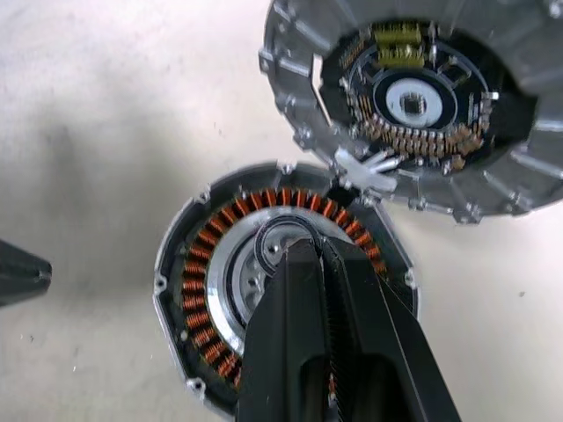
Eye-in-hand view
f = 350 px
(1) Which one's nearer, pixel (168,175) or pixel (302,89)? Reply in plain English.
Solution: Pixel (302,89) is closer to the camera.
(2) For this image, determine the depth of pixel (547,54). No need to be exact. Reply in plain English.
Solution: It's 3in away.
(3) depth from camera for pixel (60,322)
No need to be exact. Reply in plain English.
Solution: Looks like 5in.
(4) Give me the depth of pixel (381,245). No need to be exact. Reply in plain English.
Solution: I'd say 5in.
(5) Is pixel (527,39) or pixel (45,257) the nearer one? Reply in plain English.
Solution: Pixel (527,39), I think.
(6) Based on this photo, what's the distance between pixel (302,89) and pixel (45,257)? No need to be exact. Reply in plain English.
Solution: It comes to 5in.
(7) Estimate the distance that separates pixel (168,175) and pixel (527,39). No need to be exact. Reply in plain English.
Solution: That's roughly 5in.
